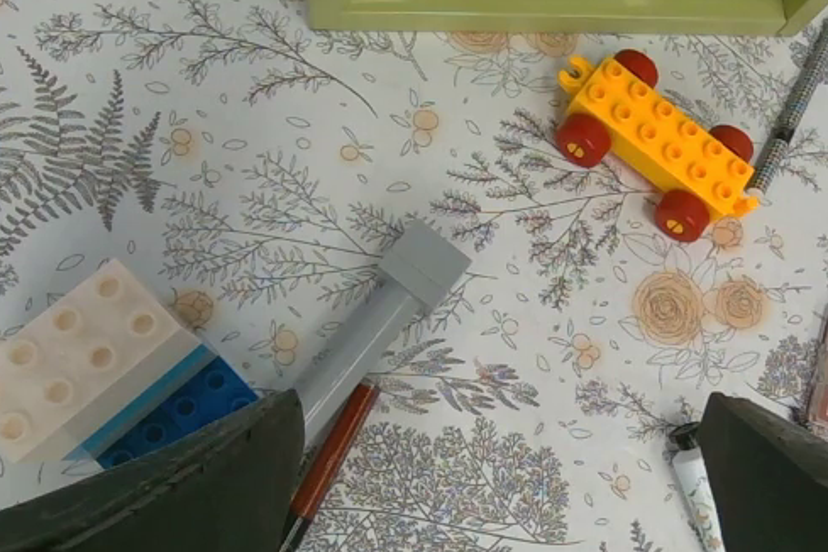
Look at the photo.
**Suppose the lens faces south horizontally: is the orange toy car more to the east or west of the image centre?**
West.

**In photo terms, if a rope tied to the orange toy car is pulled leftwards, does the orange toy car move toward the centre or away from the centre?**
Toward the centre.

